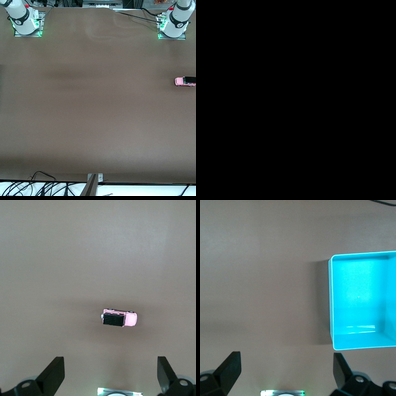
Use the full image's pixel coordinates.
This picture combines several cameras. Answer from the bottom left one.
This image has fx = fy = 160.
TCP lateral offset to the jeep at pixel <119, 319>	right: 0.003 metres
